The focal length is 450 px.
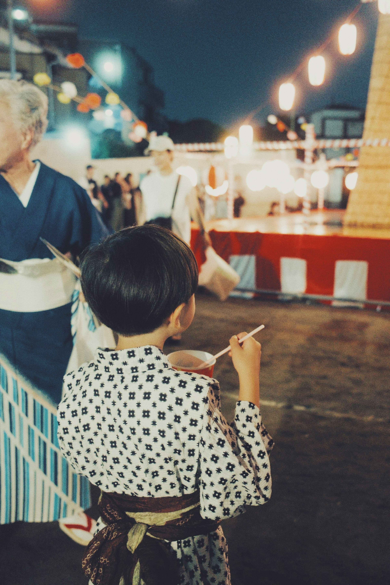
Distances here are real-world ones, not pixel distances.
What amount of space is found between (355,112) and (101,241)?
38.1 m

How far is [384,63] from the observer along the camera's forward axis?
7.49m

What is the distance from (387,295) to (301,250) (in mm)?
1143

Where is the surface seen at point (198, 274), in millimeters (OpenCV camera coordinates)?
(7, -39, 982)

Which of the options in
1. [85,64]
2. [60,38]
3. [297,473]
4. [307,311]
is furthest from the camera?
[60,38]

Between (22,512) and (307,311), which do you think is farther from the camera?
(307,311)

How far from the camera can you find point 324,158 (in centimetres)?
1678

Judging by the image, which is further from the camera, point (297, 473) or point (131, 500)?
point (297, 473)

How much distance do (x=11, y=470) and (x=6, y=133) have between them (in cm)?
135

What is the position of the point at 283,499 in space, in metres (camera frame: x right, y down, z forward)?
(0.43, 1.00, 2.18)

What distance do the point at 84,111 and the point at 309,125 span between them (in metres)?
7.97

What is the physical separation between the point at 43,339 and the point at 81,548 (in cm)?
92

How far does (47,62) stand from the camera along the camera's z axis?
2080cm

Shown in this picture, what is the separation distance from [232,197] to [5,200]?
827 centimetres

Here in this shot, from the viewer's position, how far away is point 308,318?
5180mm

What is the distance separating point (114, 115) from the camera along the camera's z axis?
13094mm

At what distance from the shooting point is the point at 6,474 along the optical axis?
1.87 metres

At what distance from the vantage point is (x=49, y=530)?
2.06m

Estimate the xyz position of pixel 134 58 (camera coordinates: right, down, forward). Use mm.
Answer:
(-4022, -15501, 29703)

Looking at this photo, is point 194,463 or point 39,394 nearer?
point 194,463

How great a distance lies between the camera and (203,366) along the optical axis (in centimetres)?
116

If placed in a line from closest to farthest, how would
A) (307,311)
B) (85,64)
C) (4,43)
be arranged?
(307,311) < (85,64) < (4,43)

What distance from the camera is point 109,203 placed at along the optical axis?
8.98m
